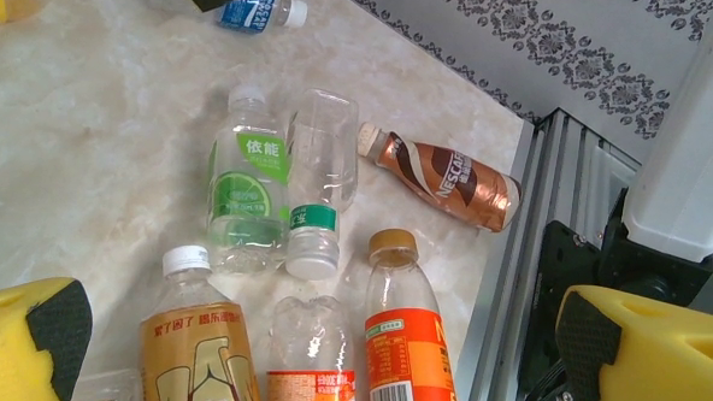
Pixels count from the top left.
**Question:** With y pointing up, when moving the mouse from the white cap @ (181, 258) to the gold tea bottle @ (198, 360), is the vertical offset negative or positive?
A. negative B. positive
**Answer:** A

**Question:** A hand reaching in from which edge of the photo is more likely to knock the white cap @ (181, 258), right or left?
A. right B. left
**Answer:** B

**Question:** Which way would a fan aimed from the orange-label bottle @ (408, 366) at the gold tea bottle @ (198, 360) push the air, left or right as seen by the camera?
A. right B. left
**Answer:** B

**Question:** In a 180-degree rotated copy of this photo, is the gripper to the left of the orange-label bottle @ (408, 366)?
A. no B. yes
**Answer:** A

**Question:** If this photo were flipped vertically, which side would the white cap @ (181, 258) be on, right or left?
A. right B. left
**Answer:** B

